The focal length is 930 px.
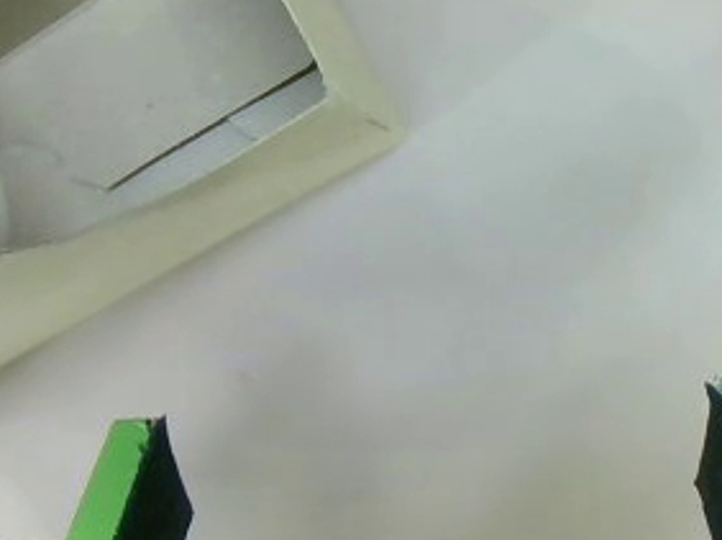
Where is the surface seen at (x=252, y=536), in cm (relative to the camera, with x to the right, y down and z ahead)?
(-3.1, 7.5, 25.4)

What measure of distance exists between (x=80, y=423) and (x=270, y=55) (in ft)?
0.395

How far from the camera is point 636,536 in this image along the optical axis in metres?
0.232

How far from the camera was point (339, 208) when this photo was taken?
0.247 m

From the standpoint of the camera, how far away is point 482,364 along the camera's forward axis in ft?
0.788

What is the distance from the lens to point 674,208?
0.229 m

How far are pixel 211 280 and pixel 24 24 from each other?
93 millimetres

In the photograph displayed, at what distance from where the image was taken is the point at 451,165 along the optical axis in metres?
0.241

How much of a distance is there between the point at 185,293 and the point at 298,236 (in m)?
0.036

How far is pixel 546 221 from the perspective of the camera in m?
0.236

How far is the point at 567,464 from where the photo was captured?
0.774ft

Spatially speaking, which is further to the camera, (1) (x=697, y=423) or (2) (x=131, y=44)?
(2) (x=131, y=44)

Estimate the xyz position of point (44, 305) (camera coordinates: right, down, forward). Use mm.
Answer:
(-73, 9, 208)

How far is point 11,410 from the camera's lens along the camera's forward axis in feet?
0.884

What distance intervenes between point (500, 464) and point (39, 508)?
0.140 m

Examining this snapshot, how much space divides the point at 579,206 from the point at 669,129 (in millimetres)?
31

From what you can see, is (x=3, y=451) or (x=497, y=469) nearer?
(x=497, y=469)

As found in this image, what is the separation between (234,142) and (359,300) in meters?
0.056

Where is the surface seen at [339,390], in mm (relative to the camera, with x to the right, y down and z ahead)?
(-6, 32, 248)

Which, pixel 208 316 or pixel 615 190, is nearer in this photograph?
pixel 615 190

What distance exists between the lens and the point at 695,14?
0.226 m
